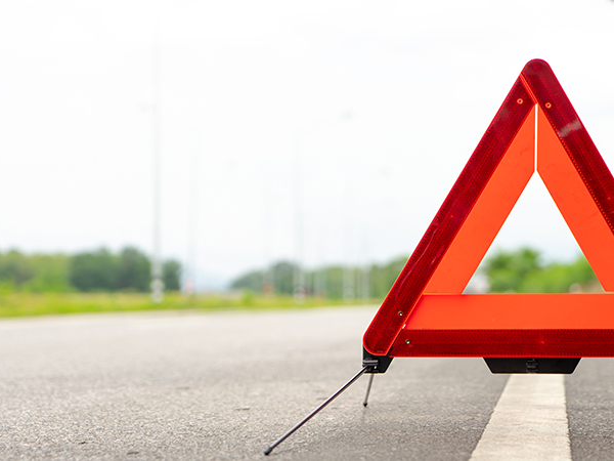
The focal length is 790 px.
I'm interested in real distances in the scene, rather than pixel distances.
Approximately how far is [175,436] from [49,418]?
3.04ft

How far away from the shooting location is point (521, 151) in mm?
3444

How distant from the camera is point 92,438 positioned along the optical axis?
3583 mm

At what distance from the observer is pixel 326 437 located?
3495 millimetres

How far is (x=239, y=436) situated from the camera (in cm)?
356

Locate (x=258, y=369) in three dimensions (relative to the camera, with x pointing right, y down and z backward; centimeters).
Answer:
(-40, 114, -654)

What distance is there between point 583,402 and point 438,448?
1637 millimetres

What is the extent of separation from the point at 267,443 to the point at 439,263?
3.50 ft

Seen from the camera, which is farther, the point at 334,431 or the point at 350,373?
the point at 350,373

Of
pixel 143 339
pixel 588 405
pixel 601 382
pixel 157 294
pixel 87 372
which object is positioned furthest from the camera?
pixel 157 294

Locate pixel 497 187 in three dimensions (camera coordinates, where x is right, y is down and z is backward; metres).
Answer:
(0.84, -0.19, -3.44)

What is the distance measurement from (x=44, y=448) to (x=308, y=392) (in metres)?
1.99

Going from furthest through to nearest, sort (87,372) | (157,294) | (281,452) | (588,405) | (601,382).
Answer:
(157,294), (87,372), (601,382), (588,405), (281,452)

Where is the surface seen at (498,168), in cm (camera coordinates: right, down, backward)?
(84, -27, -343)

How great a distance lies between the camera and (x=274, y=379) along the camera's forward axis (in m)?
5.80

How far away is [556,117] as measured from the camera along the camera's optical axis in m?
3.37

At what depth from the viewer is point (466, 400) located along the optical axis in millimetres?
4617

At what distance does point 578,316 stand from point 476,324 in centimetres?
43

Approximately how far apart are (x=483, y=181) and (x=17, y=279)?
83.2m

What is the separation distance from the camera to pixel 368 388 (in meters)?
4.27

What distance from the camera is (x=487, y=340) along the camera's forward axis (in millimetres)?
3288

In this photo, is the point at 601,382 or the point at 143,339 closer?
the point at 601,382

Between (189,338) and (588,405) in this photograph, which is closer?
(588,405)
